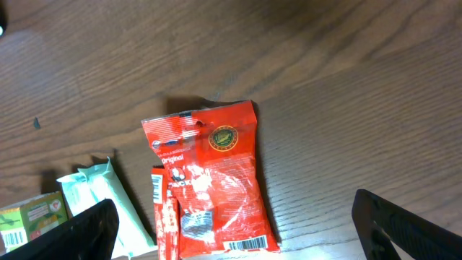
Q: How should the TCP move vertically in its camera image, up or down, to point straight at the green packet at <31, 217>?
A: Go down.
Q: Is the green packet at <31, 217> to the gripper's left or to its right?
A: Left, as far as I can tell.
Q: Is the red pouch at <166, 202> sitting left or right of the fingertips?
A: Left for the red pouch at <166, 202>.
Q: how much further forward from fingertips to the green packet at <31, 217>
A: Around 5.2 in forward.
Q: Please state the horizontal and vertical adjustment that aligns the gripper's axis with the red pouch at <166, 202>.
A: Move 2.9 in left and 4.7 in down.
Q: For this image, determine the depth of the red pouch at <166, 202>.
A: Somewhere near 10.6 in.
